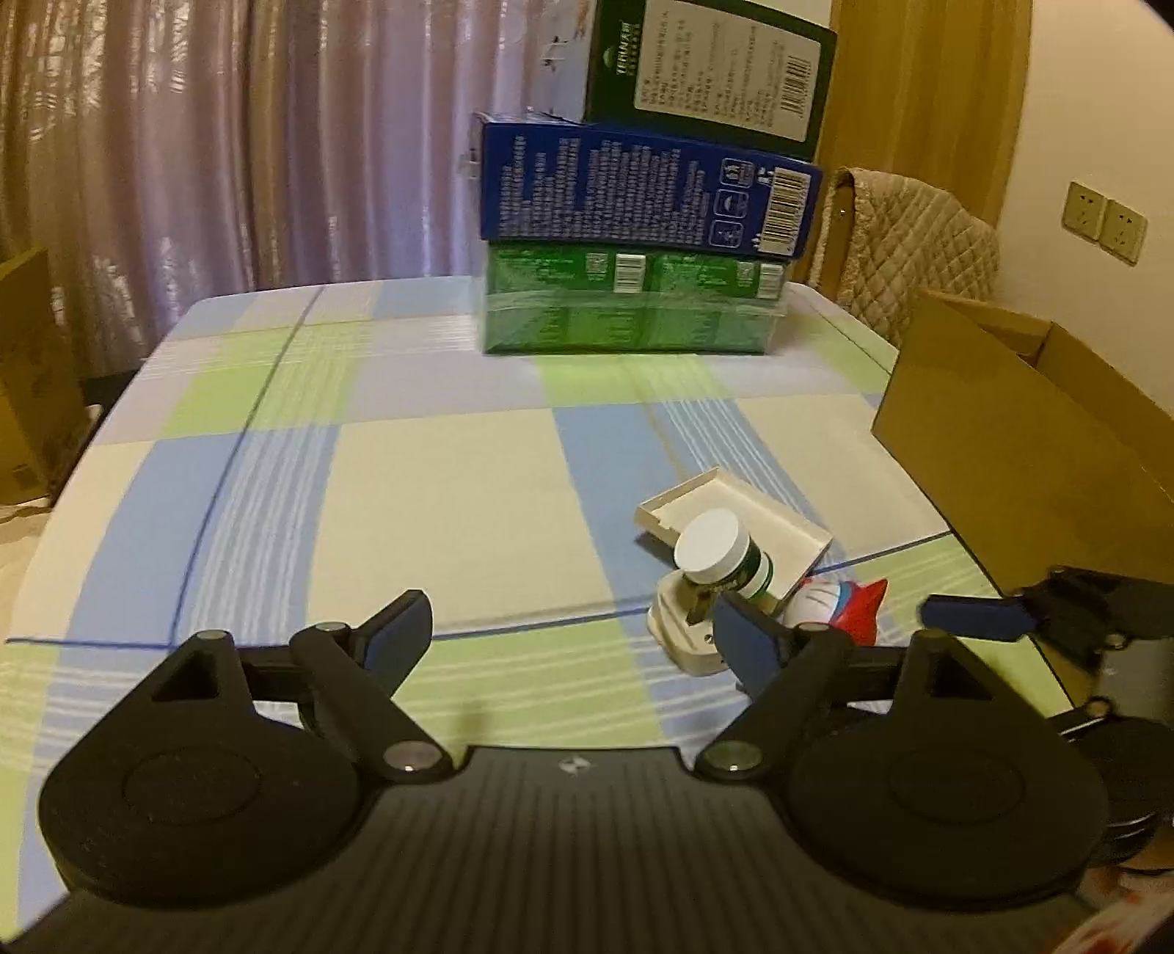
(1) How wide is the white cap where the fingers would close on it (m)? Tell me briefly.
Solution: That'd be about 0.030m.
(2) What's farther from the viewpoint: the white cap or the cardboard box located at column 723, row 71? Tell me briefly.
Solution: The cardboard box is further away.
